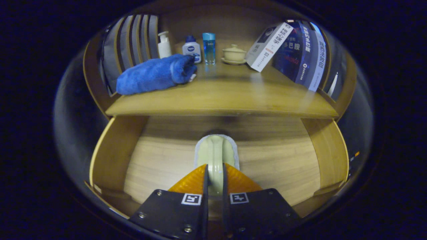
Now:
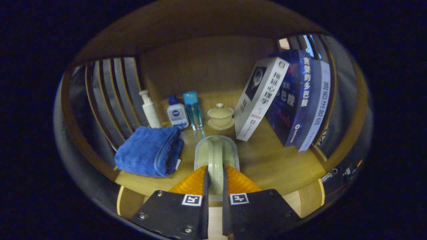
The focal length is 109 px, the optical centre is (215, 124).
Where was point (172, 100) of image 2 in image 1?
[189, 39]
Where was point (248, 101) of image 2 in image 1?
[260, 44]
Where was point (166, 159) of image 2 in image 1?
[183, 65]
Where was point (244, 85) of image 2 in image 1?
[256, 39]
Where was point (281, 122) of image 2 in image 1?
[289, 64]
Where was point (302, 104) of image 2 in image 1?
[306, 49]
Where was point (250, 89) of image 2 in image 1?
[262, 39]
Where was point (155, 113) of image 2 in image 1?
[169, 49]
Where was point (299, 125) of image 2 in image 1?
[306, 64]
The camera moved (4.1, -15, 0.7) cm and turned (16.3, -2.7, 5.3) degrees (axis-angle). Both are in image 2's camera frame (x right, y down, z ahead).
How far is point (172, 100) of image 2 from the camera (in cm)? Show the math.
In image 1: (189, 39)
Lens distortion: too large to triangulate
Depth by eye ≈ 31.7 cm
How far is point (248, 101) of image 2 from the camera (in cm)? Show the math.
In image 1: (260, 44)
Lens distortion: too large to triangulate
Depth by eye ≈ 27.7 cm
